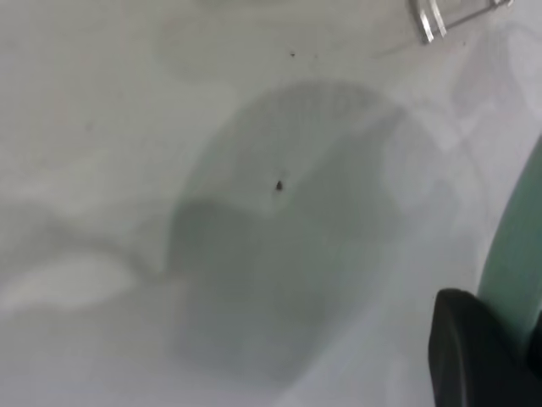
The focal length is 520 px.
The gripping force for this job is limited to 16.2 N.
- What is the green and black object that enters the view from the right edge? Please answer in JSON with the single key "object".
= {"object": "gripper finger"}
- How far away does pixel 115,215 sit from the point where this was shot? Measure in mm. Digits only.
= 205
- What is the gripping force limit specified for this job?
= The gripping force limit specified for this job is 16.2 N.
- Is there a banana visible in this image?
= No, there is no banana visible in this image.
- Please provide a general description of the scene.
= The image shows a smooth, pale grey surface marked by soft overlapping shadows and a few small dark specks. A shiny metallic object is partly visible at the top edge towards the right. A green and black part of the gripper extends into view at the lower right.
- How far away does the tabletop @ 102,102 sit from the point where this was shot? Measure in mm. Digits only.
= 206
